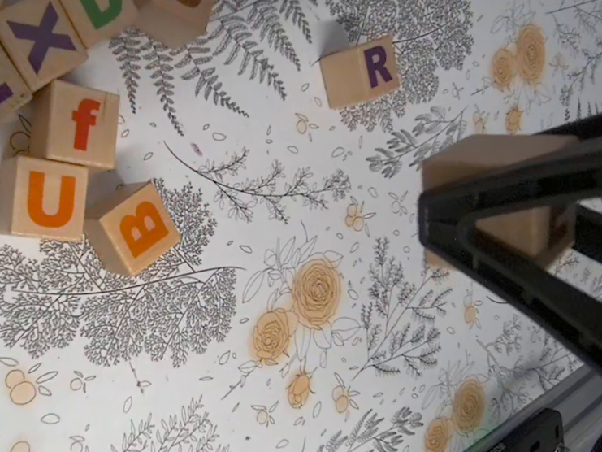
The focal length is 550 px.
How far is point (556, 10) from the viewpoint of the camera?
52.0 cm

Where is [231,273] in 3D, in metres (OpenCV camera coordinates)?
(-0.039, 0.025, 0.300)

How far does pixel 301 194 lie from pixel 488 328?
217mm

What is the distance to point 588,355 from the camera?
5.47 inches

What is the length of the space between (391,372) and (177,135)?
21.7 cm

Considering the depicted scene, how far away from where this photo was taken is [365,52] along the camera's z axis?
0.323 metres

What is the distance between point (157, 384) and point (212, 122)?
0.131m

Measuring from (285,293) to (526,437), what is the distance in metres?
0.280

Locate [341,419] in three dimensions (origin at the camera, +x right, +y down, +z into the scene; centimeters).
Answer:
(2.3, 11.6, 36.0)

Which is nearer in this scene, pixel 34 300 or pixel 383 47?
pixel 34 300

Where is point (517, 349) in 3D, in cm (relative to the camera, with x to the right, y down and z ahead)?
(17.1, 9.6, 49.4)

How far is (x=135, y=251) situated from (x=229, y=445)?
0.430ft

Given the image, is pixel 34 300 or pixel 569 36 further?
pixel 569 36

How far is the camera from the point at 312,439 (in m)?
0.343

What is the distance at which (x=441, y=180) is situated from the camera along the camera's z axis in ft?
0.525

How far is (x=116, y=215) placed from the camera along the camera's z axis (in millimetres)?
223

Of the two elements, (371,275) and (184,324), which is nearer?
(184,324)

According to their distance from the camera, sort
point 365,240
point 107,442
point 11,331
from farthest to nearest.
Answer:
point 365,240, point 107,442, point 11,331

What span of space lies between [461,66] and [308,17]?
148 mm

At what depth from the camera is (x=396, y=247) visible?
0.391m

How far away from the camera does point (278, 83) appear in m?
0.320

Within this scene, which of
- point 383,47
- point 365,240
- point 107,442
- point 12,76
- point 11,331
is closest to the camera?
point 12,76

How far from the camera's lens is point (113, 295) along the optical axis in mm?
253
